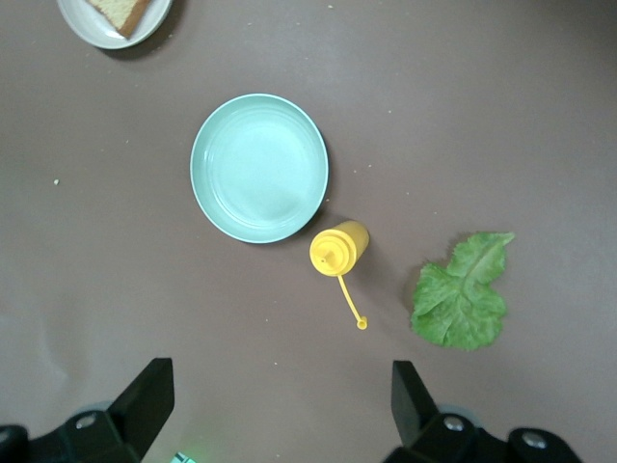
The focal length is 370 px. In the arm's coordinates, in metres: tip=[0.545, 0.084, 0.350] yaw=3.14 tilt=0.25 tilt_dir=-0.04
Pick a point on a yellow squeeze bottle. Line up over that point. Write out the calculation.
Yellow squeeze bottle: pixel (337, 248)
Going straight down, the gripper lands at: (365, 250)
Gap right in the picture ~ -0.011 m
Gap up in the picture ~ 0.025 m
Picture right, in the arm's axes = (cos(yaw), sin(yaw)) = (cos(3.14), sin(3.14)) = (-1.000, 0.002)
Picture up, in the arm's axes = (-sin(yaw), cos(yaw)) = (-0.002, -1.000)
Move = gap right * picture right + gap up * picture up = -0.011 * (-1.000, 0.002) + 0.025 * (-0.002, -1.000) = (0.011, -0.025) m
New position = tip + move = (0.545, 0.084) + (0.011, -0.025) = (0.556, 0.059) m
Distance to move = sqrt(0.011**2 + (-0.025)**2) = 0.027 m
Lined up to begin with (within 0.02 m)? 0.027 >= 0.02, so no
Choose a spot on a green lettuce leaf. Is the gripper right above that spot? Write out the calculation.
Green lettuce leaf: pixel (459, 313)
Going straight down, the gripper lands at: (365, 250)
Gap right in the picture ~ 0.121 m
Gap up in the picture ~ -0.077 m
Picture right, in the arm's axes = (cos(yaw), sin(yaw)) = (cos(3.14), sin(3.14)) = (-1.000, 0.002)
Picture up, in the arm's axes = (-sin(yaw), cos(yaw)) = (-0.002, -1.000)
Move = gap right * picture right + gap up * picture up = 0.121 * (-1.000, 0.002) + (-0.077) * (-0.002, -1.000) = (-0.121, 0.077) m
New position = tip + move = (0.545, 0.084) + (-0.121, 0.077) = (0.424, 0.161) m
Distance to move = sqrt((-0.121)**2 + 0.077**2) = 0.143 m
Lined up (within 0.02 m)? 0.143 >= 0.02, so no
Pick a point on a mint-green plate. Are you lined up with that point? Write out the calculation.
Mint-green plate: pixel (260, 156)
Going straight down, the gripper lands at: (365, 250)
Gap right in the picture ~ -0.144 m
Gap up in the picture ~ 0.129 m
Picture right, in the arm's axes = (cos(yaw), sin(yaw)) = (cos(3.14), sin(3.14)) = (-1.000, 0.002)
Picture up, in the arm's axes = (-sin(yaw), cos(yaw)) = (-0.002, -1.000)
Move = gap right * picture right + gap up * picture up = -0.144 * (-1.000, 0.002) + 0.129 * (-0.002, -1.000) = (0.144, -0.129) m
New position = tip + move = (0.545, 0.084) + (0.144, -0.129) = (0.689, -0.045) m
Distance to move = sqrt(0.144**2 + (-0.129)**2) = 0.193 m
Lined up (within 0.02 m)? 0.193 >= 0.02, so no
